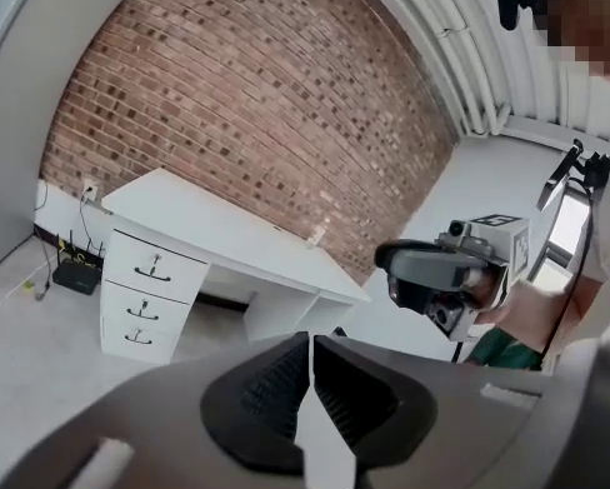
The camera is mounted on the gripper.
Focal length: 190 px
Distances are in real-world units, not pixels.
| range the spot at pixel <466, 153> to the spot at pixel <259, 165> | 2.05 meters |
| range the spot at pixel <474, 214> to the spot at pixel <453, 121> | 0.97 meters |
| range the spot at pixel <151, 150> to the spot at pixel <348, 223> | 1.36 meters |
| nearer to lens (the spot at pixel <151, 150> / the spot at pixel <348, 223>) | the spot at pixel <151, 150> |
